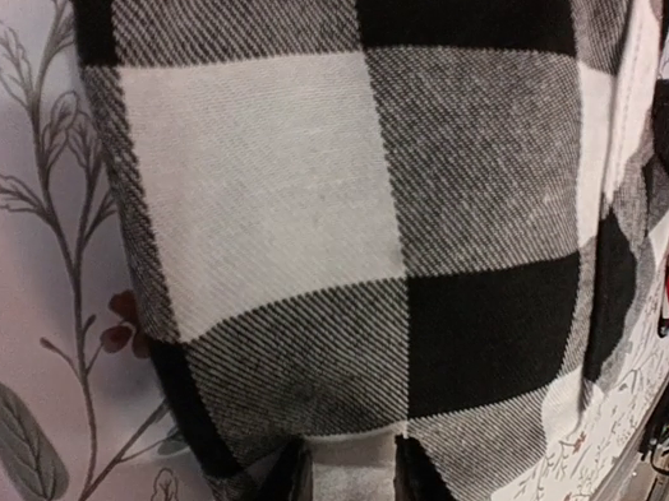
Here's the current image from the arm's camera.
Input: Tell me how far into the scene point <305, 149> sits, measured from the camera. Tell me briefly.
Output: Around 2.5 inches.
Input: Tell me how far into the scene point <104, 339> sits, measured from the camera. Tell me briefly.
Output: Around 2.9 inches.
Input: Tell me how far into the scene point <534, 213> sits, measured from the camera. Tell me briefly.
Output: Around 2.9 inches.
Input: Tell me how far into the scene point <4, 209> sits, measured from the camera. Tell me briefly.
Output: Around 2.3 inches.
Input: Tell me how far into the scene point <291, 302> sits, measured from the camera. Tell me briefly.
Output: Around 2.7 inches.
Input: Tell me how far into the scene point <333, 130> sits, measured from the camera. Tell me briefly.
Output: Around 2.5 inches.
